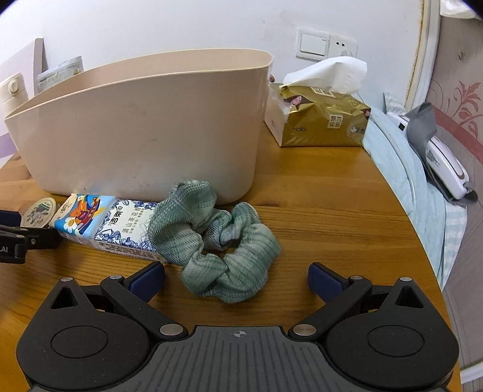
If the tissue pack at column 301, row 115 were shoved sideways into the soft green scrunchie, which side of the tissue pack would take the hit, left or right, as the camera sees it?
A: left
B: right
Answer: A: left
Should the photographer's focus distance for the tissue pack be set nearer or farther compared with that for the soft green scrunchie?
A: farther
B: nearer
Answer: A: farther
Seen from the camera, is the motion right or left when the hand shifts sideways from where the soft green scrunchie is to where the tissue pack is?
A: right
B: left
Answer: A: right
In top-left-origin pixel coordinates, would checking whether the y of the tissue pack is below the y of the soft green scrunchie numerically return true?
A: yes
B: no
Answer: A: yes
